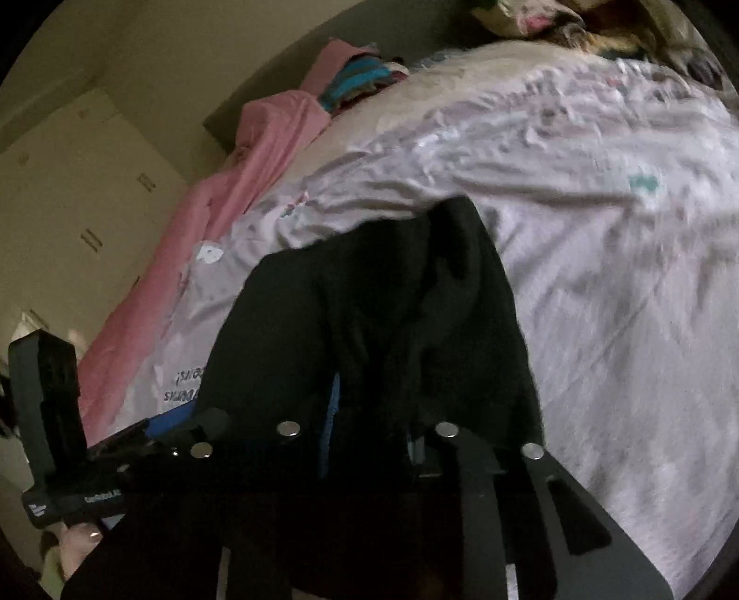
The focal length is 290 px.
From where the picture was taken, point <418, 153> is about 34 centimetres away.
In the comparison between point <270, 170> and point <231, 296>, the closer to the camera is point <231, 296>.
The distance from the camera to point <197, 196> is 80 centimetres.
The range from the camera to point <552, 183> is 18 centimetres.
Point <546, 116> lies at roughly 24 centimetres from the camera.
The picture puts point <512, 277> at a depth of 16 centimetres.
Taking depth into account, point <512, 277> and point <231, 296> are 34 centimetres apart.
